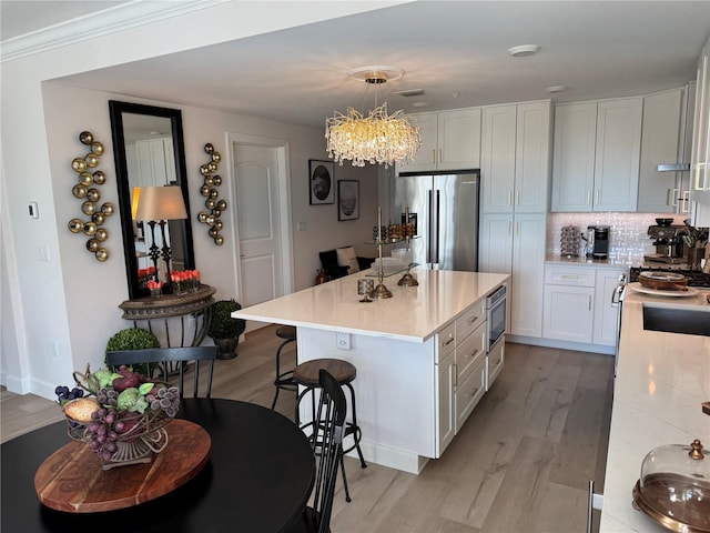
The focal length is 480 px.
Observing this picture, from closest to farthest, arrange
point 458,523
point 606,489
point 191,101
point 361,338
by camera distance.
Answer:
point 606,489
point 458,523
point 361,338
point 191,101

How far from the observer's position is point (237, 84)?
360 cm

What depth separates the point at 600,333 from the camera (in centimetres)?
448

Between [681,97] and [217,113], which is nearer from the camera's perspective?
[681,97]

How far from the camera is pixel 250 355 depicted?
4.74 m

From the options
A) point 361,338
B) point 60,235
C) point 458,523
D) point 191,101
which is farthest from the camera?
point 191,101

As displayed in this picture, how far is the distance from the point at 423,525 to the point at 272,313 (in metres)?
1.33

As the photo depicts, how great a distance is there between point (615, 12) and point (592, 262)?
2.74 meters

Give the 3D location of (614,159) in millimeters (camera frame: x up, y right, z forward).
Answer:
(1006, 2435, 4535)

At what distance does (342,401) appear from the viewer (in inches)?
59.7

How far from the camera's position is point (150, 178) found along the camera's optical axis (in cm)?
413

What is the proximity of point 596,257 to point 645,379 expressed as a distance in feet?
11.2

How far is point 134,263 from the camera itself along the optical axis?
3990 millimetres

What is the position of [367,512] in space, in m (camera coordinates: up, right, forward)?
(-1.21, 0.06, 2.38)

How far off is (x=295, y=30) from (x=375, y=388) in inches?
75.8

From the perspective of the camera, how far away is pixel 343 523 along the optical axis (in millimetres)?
2301

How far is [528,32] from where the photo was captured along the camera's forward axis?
2496 mm

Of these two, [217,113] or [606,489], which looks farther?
[217,113]

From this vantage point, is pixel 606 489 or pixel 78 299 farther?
pixel 78 299

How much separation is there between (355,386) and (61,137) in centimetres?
276

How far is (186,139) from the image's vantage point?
4.48 meters

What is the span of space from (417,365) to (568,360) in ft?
8.20

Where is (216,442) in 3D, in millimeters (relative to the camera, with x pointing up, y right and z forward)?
(-585, -459, 1604)
